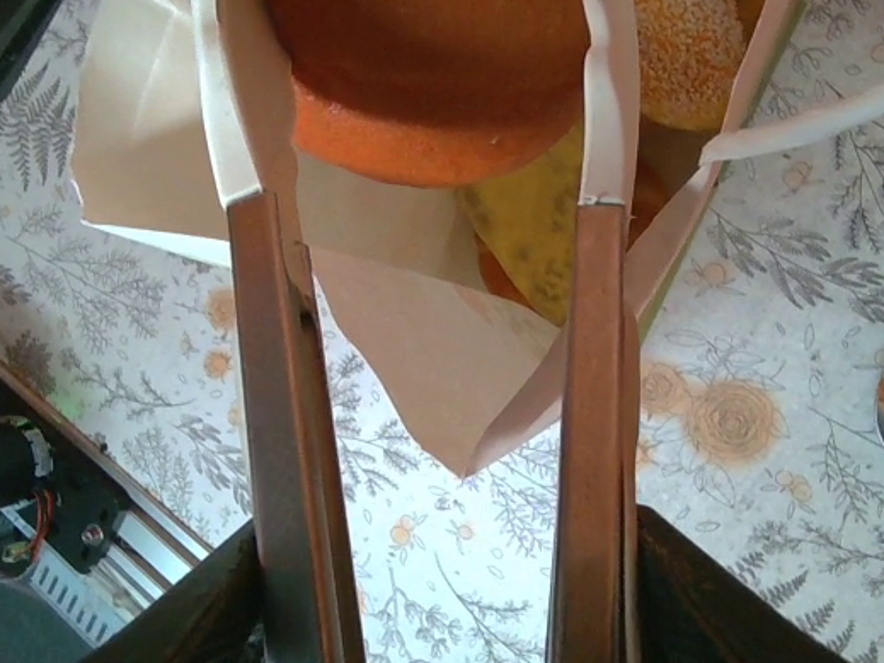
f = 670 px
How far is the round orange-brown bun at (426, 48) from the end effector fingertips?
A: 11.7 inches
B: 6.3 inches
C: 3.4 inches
C
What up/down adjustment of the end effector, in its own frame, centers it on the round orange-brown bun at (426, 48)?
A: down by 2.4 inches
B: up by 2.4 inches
B
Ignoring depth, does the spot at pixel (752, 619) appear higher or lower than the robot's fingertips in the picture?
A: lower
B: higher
A
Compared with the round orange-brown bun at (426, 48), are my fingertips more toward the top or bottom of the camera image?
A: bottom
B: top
A
